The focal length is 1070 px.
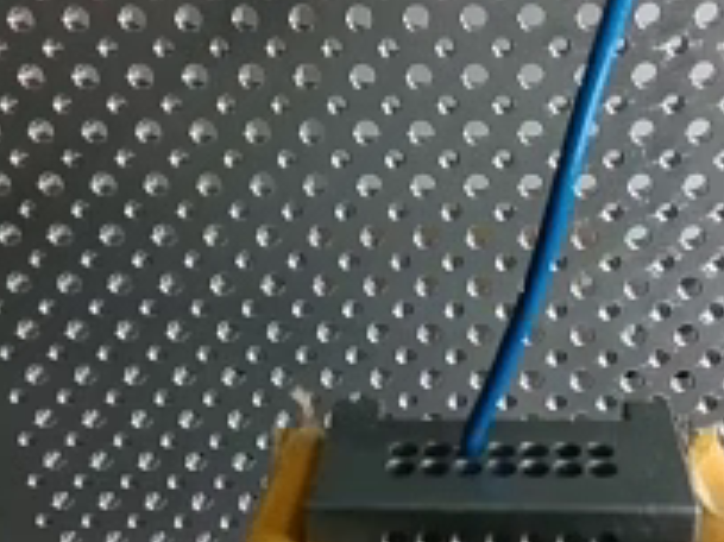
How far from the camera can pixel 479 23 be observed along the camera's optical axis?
0.375 m

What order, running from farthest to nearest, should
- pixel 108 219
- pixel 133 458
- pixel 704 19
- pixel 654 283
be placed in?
pixel 133 458 > pixel 108 219 > pixel 654 283 > pixel 704 19

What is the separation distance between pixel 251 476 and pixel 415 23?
7.89 inches

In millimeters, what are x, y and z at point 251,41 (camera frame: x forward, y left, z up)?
(390, 38, 81)

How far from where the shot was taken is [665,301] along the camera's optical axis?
400mm

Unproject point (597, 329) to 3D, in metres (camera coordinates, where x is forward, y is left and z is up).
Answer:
(0.408, -0.091, -0.023)

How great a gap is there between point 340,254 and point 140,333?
8.9cm

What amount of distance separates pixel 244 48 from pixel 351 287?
0.096 meters

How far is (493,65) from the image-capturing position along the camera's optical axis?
14.90 inches

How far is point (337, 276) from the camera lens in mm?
417

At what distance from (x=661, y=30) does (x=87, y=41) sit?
0.663 feet

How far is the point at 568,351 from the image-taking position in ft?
1.357

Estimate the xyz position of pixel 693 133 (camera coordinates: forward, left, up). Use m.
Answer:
(0.378, -0.119, 0.050)

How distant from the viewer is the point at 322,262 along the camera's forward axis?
416 millimetres

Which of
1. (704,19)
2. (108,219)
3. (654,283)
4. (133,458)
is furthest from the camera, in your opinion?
(133,458)

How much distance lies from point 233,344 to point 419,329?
7.5cm

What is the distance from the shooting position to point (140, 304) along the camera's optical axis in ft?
1.429

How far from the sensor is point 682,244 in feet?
1.282

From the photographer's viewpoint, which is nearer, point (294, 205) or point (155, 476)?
point (294, 205)

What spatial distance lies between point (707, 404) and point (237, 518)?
205mm

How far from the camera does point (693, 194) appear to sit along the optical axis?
1.259 ft
